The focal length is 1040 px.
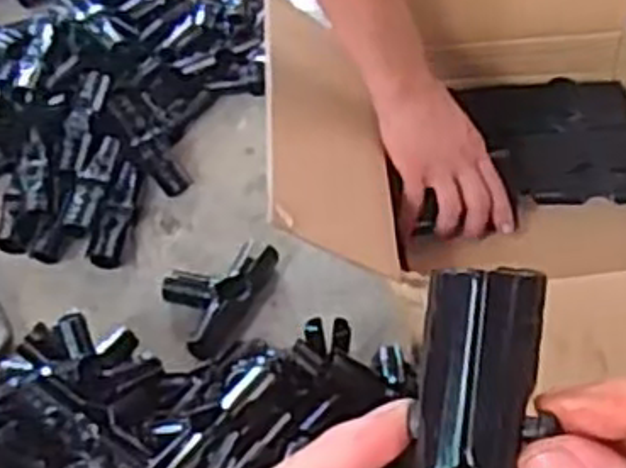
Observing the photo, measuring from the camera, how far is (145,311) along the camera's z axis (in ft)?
3.458

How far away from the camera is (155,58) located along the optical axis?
1261 mm

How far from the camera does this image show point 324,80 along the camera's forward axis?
3.201ft

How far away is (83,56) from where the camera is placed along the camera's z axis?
1.251 meters

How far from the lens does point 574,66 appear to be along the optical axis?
1.132 meters

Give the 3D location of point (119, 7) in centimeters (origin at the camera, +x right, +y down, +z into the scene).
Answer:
(-23.5, -27.9, 131.6)

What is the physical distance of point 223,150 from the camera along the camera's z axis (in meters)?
1.214

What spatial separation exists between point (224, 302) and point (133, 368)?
0.405ft

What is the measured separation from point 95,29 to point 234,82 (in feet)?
0.569

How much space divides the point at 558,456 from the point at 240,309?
774 mm

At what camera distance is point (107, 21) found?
128.6cm

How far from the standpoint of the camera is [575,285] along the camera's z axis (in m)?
0.843

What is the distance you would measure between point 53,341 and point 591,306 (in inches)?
18.00

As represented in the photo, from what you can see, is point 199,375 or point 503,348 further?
point 199,375

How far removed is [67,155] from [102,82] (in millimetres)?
110

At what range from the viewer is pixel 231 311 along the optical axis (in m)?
1.018

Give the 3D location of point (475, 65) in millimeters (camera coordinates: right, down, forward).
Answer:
(177, -183, 1112)

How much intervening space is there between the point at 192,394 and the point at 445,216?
0.955 ft

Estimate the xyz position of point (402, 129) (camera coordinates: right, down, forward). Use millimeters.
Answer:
(86, -99, 982)
